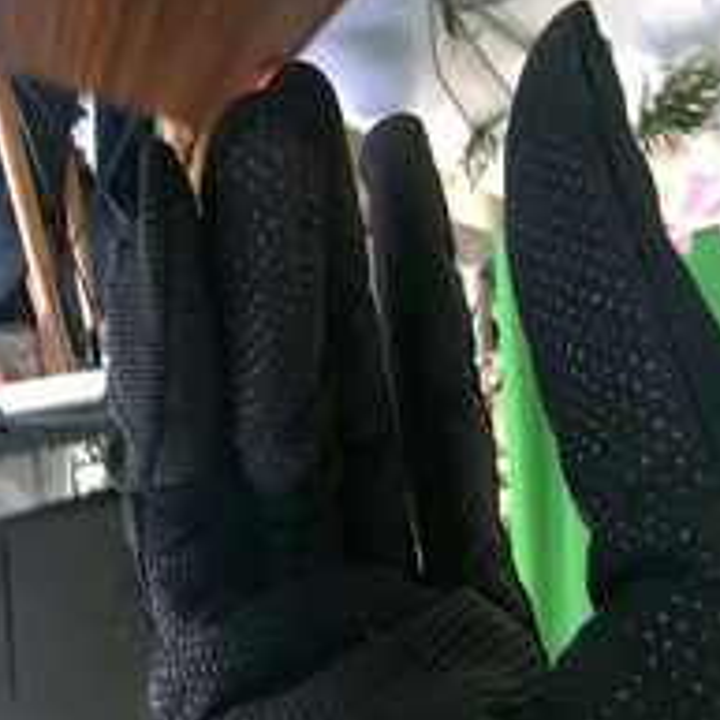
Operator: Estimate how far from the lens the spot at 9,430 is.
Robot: 0.575 m.
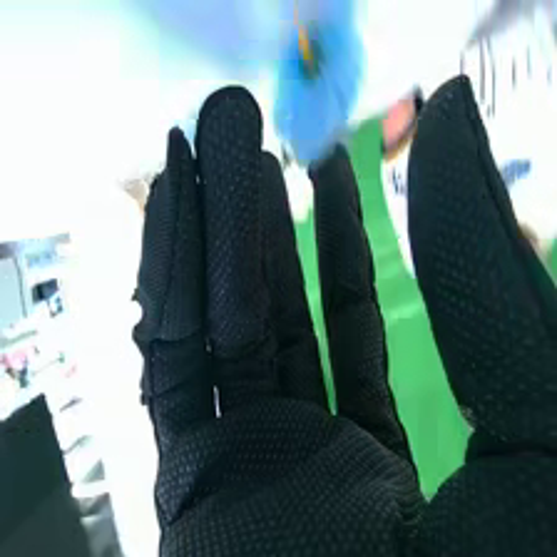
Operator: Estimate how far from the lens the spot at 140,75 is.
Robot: 0.102 m.
